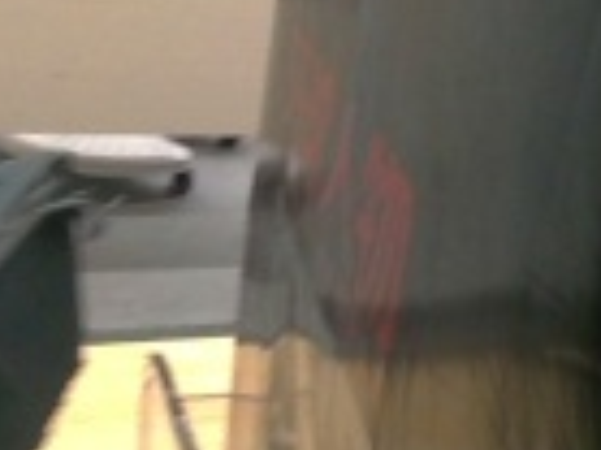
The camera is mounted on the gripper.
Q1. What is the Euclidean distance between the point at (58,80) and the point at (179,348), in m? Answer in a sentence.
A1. The segment joining the point at (58,80) and the point at (179,348) has a length of 1.06 metres.

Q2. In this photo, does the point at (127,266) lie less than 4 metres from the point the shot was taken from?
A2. Yes

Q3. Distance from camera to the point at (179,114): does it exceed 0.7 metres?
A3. Yes

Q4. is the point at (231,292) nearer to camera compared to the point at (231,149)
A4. Yes

